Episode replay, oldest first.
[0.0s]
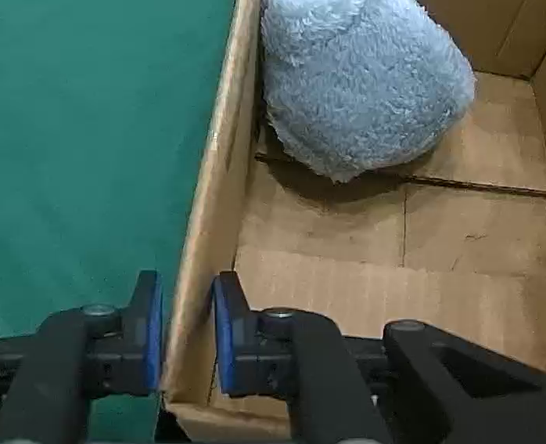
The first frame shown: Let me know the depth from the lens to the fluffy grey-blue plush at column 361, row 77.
approx. 19.0 centimeters

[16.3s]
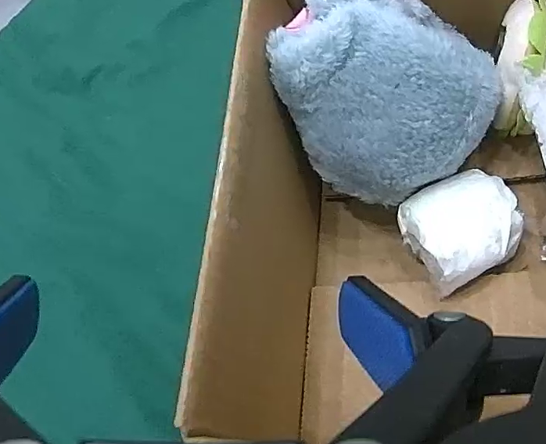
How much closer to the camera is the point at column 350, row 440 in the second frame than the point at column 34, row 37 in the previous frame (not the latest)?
20.9 centimeters

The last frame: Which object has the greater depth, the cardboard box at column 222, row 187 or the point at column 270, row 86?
the point at column 270, row 86

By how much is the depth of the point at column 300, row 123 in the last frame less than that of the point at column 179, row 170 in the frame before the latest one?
4.1 centimeters

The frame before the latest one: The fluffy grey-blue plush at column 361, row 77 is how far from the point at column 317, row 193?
approx. 6.1 centimeters

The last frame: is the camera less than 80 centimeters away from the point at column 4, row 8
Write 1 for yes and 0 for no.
0

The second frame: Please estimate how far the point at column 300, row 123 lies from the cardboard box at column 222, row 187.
approx. 5.3 centimeters

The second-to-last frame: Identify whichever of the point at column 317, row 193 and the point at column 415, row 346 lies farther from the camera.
the point at column 317, row 193

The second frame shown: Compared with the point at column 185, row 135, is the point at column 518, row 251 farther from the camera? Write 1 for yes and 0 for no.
0

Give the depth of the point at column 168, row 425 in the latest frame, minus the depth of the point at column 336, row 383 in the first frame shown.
17.1 centimeters

